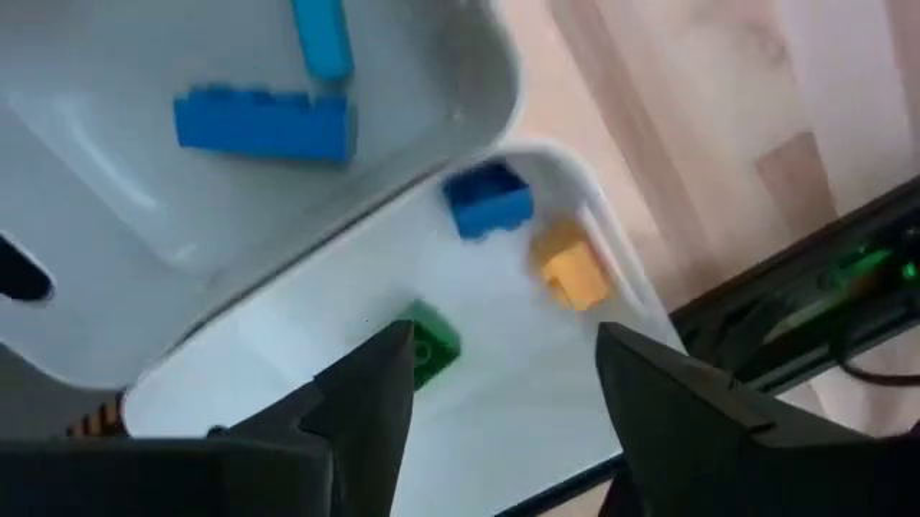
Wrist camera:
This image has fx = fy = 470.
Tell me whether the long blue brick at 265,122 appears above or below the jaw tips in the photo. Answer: above
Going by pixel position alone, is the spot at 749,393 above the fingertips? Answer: no
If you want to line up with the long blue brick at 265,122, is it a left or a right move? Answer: left
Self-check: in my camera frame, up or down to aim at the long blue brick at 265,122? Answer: up
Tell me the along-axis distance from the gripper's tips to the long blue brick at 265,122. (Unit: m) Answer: 0.09
